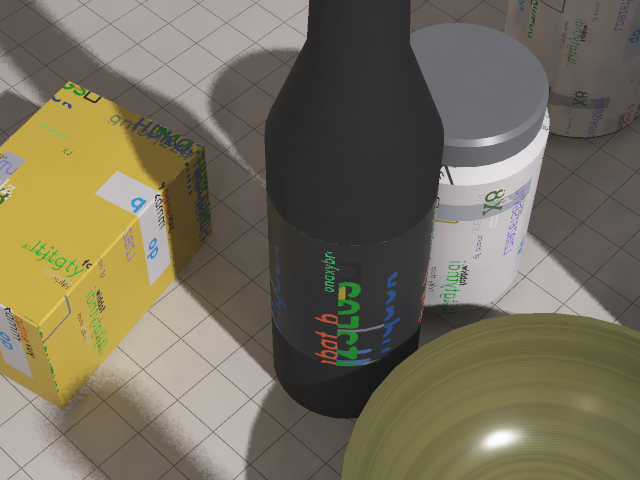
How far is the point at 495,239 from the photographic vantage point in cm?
50.5

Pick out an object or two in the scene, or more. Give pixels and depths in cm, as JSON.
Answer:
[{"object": "box", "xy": [90, 234], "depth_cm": 49.4}]

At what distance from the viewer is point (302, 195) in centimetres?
41.1

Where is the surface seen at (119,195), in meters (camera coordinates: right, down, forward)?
(-0.080, -0.018, 0.506)

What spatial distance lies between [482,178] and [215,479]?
15.6 centimetres

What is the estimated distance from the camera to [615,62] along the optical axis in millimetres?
565

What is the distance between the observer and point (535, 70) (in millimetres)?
481

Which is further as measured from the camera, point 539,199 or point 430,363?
point 539,199

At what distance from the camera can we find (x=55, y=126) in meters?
0.529

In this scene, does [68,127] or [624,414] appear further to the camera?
[68,127]

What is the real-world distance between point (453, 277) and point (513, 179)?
5.8cm

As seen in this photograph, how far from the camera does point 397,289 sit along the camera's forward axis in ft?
1.481

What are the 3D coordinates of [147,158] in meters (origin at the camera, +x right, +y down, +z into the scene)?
(-0.070, -0.033, 0.518)

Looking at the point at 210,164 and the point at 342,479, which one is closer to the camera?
the point at 342,479

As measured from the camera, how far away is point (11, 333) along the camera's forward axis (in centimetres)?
48.7

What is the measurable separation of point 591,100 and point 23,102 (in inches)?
10.72

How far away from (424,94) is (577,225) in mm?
196

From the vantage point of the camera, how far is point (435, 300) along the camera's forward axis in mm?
532
